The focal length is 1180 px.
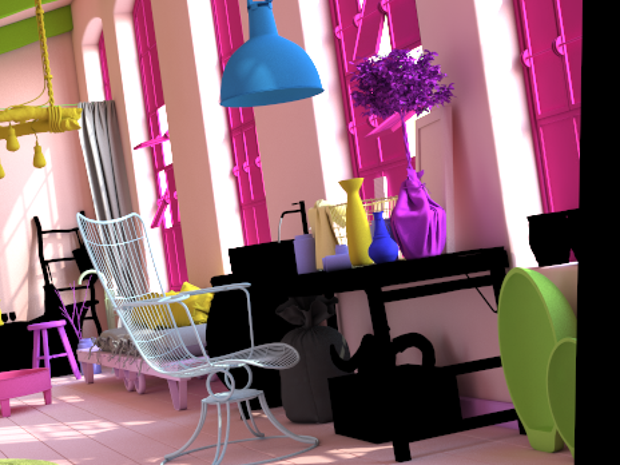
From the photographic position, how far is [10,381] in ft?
29.3

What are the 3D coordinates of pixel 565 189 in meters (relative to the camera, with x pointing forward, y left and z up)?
(5.09, -1.10, 0.19)

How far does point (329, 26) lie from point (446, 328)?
7.41 feet

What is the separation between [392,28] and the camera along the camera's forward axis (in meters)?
6.45

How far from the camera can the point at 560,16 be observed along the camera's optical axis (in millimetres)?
4949

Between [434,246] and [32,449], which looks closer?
[434,246]

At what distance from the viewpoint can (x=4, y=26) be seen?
43.9 feet

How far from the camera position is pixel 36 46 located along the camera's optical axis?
1367cm

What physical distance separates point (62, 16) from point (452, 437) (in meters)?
9.65

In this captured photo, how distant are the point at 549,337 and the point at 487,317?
2.03 ft

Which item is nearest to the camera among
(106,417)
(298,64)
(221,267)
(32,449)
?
(298,64)

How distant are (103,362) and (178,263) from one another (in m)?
1.70

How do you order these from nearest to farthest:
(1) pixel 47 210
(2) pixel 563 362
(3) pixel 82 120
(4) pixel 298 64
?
(2) pixel 563 362, (4) pixel 298 64, (3) pixel 82 120, (1) pixel 47 210

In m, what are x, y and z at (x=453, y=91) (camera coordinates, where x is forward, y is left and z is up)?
(5.45, -0.66, 0.65)

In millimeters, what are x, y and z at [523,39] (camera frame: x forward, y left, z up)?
(5229, -946, 857)

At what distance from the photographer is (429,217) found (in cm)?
514

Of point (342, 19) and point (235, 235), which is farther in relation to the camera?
point (235, 235)

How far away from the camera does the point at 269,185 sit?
800cm

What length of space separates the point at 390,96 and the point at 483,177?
21.7 inches

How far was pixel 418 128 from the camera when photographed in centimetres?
576

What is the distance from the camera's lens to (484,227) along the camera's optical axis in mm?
5348

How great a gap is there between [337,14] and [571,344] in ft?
10.9

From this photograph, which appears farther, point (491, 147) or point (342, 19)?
point (342, 19)
